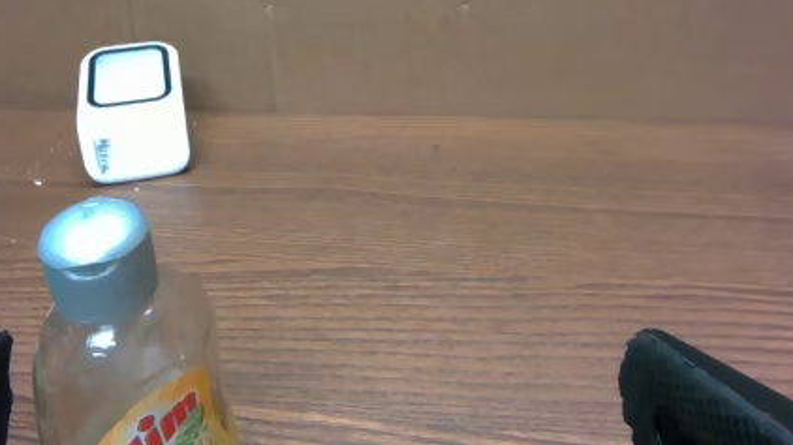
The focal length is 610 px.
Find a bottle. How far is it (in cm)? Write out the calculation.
Pixel: (134, 415)
Endpoints: (40, 336), (215, 336)
Apparent size = 215 - 40 = 175 px
Actual size ≈ 5.4 cm
Distance = focal length × actual size / apparent size = 610 × 5.4 / 175 = 18.8 cm
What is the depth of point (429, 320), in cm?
36.2
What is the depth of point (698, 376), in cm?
7.6
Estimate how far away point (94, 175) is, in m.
0.518
